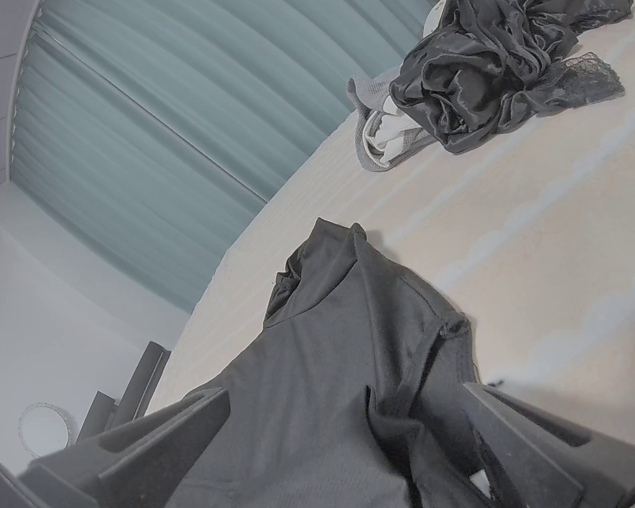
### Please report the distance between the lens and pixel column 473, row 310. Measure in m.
0.120 m

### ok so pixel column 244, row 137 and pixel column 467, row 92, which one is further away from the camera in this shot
Pixel column 244, row 137

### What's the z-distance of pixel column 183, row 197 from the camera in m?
1.658 m

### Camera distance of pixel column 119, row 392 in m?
1.698 m

